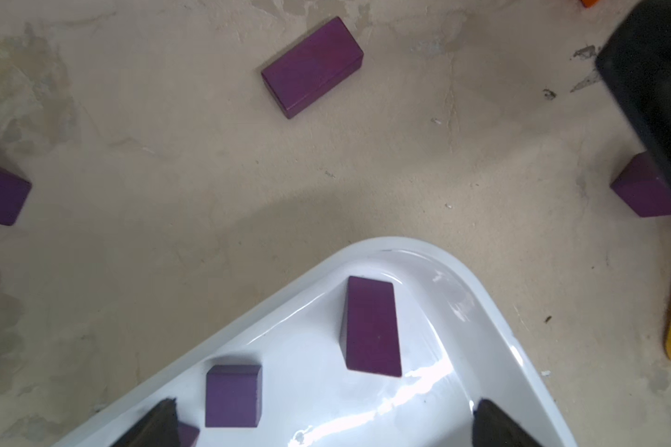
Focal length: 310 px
Operator: Does a 5 cm opening suffice to grasp the cube at <371, 352> across its width?
A. No
B. Yes
Robot: B
Operator: What is the longest dimension of the purple brick at <325, 58>? Roughly is fine.
Robot: 6 cm
Operator: how long is the cube at <371, 352> actually, not in the image
A. 5 cm
B. 11 cm
C. 3 cm
Robot: A
Operator: How far into the scene is the purple brick at <325, 58>, counting from the camera?
A. 11 cm
B. 19 cm
C. 33 cm
Robot: B
Operator: Report the point-to-point distance between the purple brick at <325, 58> and the purple bar at <639, 184>.
A. 13 cm
B. 31 cm
C. 20 cm
Robot: C
Operator: Tell me the distance from the camera to the purple bar at <639, 184>.
A. 72 cm
B. 37 cm
C. 19 cm
D. 140 cm
Robot: C
